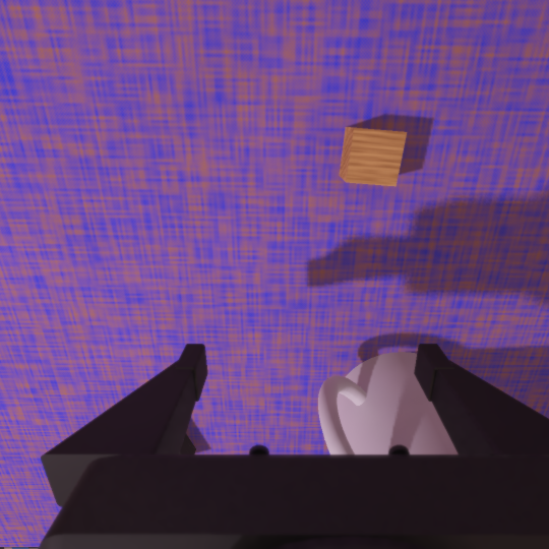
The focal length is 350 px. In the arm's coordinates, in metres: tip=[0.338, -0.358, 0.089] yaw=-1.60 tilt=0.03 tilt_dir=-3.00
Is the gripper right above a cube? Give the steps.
Cube: pixel (371, 156)
Going straight down, the gripper lands at: (303, 286)
Error right in the picture ≈ 0.029 m
Error up in the picture ≈ 0.078 m
Picture right, in the arm's axes = (cos(yaw), sin(yaw)) = (cos(-1.60), sin(-1.60)) = (-0.029, -1.000)
Picture up, in the arm's axes = (-sin(yaw), cos(yaw)) = (1.000, -0.029)
Move = error right × picture right + error up × picture up = 0.029 × (-0.029, -1.000) + 0.078 × (1.000, -0.029) = (0.077, -0.031) m
New position = tip + move = (0.338, -0.358) + (0.077, -0.031) = (0.415, -0.389) m
Length of the move = √(0.077² + (-0.031)²) = 0.083 m
Lined up (within 0.02 m)? 0.083 ≥ 0.02, so no
